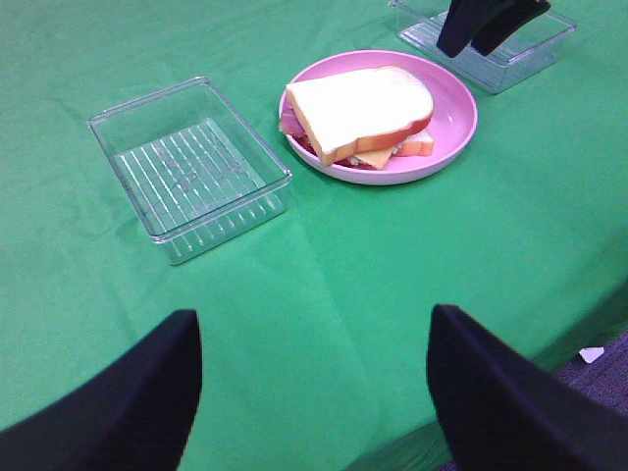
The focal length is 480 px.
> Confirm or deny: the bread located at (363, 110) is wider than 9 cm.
yes
